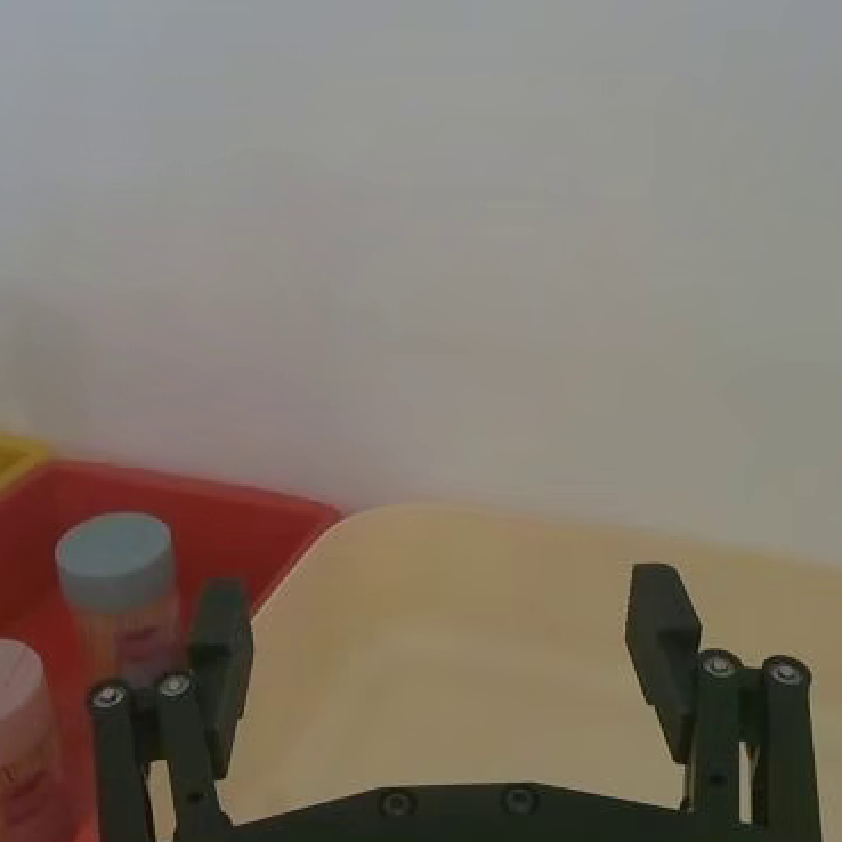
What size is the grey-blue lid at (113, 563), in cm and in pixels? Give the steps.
Physical span ≈ 4.8 cm
Edge pixels: (58, 563), (174, 563)
Span in pixels = 174 − 58 = 116 px
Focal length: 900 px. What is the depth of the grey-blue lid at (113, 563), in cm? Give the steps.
Distance from the camera = focal length × physical span ÷ span in pixels = 900 × 4.8 ÷ 116 = 37.2 cm
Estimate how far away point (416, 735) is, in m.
0.40
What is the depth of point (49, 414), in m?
0.51
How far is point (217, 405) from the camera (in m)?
0.47
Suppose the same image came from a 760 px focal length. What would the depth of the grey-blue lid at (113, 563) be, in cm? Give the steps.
Distance from the camera = focal length × physical span ÷ span in pixels = 760 × 4.8 ÷ 116 = 31.4 cm
